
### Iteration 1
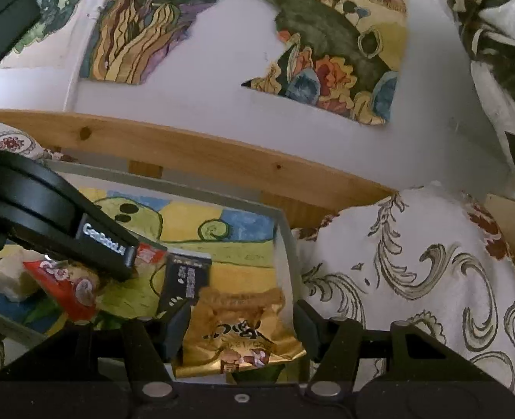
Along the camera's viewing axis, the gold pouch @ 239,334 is 126 millimeters out.
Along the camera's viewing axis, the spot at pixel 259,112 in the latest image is 427 millimeters out.
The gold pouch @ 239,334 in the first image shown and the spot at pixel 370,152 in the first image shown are 398 millimeters apart.

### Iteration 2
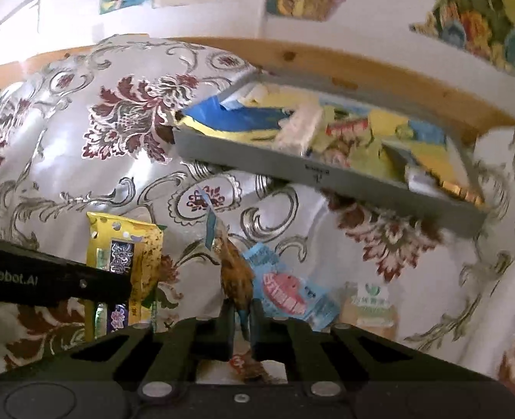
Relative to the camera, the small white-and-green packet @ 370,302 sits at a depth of 198 millimeters.
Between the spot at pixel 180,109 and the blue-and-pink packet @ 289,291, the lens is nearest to the blue-and-pink packet @ 289,291.
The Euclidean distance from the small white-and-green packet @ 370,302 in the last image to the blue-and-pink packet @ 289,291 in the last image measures 65 millimeters.
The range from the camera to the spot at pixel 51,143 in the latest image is 282 millimeters.
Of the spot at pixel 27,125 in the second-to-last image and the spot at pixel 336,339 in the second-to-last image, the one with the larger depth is the spot at pixel 27,125 in the second-to-last image.
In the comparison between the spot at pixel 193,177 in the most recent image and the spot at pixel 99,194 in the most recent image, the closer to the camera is the spot at pixel 99,194 in the most recent image.
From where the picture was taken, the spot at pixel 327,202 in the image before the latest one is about 382 millimeters away.
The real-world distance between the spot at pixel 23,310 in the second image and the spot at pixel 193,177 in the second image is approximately 240 millimeters.
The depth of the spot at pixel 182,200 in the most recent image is 287 millimeters.
